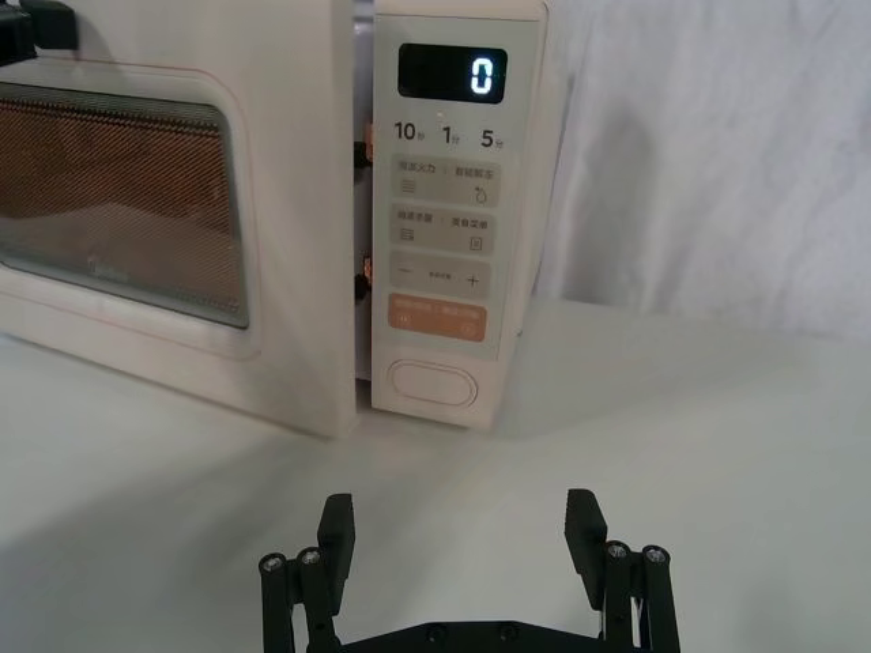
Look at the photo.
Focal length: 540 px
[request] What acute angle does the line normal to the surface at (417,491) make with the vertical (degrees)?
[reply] 0
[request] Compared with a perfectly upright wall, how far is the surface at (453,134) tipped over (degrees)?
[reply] 1
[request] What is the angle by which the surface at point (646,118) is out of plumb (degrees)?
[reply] 2
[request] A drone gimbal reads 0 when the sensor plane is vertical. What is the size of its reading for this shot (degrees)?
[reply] 28
